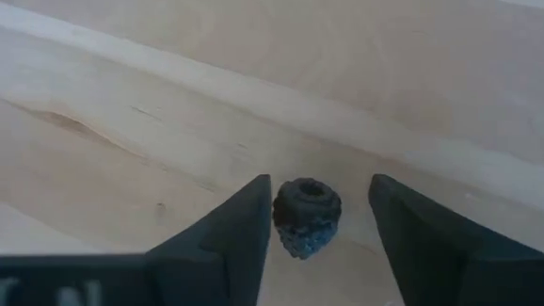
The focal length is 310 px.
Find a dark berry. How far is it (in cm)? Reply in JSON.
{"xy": [306, 217], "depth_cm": 8.6}
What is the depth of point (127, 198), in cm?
11.3
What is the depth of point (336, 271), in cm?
9.5
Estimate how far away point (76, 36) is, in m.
0.115
